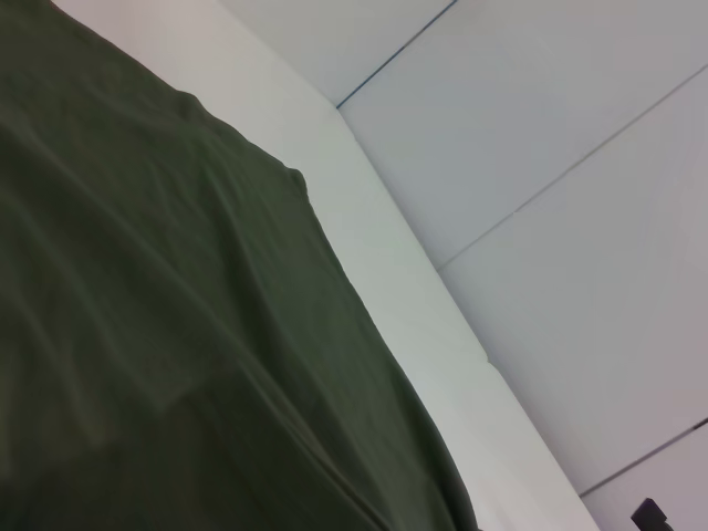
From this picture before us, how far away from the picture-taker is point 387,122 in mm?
1211

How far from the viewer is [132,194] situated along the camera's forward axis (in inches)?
16.32

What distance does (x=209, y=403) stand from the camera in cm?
33.5

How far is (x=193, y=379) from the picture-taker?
1.105 ft

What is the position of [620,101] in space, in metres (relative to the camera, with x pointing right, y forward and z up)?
(0.402, 1.004, 0.250)

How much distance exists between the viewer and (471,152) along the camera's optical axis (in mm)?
1110

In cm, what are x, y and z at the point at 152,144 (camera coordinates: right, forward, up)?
(-13.9, 48.3, 9.0)

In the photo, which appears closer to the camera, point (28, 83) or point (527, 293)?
point (28, 83)

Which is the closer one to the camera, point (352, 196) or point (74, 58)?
point (74, 58)

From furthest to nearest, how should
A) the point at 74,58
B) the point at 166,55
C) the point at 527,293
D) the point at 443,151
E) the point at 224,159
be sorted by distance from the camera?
1. the point at 443,151
2. the point at 527,293
3. the point at 166,55
4. the point at 224,159
5. the point at 74,58

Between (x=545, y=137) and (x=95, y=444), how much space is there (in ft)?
3.045

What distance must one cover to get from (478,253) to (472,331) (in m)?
0.124

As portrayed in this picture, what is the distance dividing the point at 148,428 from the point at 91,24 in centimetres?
38.7

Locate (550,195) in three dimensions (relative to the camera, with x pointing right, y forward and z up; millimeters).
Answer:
(306, 1022, 114)

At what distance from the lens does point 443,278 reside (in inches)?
42.40

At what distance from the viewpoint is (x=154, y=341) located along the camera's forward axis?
13.08 inches

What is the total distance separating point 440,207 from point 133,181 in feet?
2.450

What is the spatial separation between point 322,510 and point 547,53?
93.4 centimetres

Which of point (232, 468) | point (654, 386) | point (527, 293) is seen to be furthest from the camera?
point (527, 293)

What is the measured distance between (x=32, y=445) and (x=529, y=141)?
0.953 m

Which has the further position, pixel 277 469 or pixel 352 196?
pixel 352 196

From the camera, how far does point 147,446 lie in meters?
0.281

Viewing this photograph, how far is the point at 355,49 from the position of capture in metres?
1.187
